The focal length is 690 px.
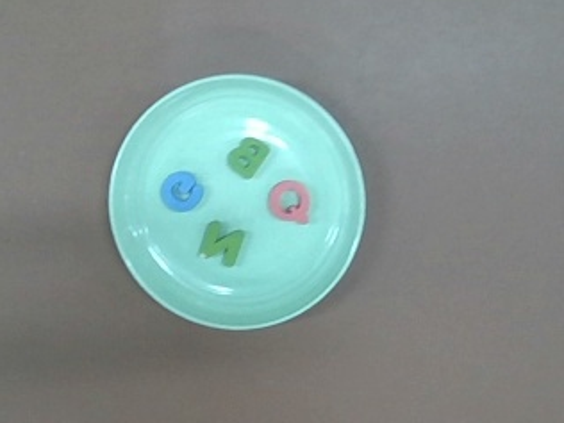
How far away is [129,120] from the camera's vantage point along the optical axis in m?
0.559

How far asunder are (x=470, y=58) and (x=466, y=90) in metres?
0.024

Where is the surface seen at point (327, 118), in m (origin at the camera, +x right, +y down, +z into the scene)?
(0.034, -0.069, 0.532)

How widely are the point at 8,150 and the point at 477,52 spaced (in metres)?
0.379

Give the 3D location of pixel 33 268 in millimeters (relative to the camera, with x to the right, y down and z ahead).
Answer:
(-208, 48, 575)

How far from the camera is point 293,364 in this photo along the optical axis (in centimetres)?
58.1

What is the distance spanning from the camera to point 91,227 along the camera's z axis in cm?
57.0

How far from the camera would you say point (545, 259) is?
56.6 centimetres

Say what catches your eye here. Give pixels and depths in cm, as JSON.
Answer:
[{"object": "mint green plate", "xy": [238, 200], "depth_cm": 56.1}]

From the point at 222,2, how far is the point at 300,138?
0.390 feet

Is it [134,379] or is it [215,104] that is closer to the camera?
[215,104]

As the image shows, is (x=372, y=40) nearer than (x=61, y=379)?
Yes

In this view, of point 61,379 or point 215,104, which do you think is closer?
point 215,104

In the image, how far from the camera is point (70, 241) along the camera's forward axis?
22.51 inches

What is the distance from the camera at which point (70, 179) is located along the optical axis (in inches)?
22.25

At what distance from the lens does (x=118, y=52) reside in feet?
1.814

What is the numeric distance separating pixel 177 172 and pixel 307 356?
18.8cm

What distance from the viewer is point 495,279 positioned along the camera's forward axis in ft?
1.866
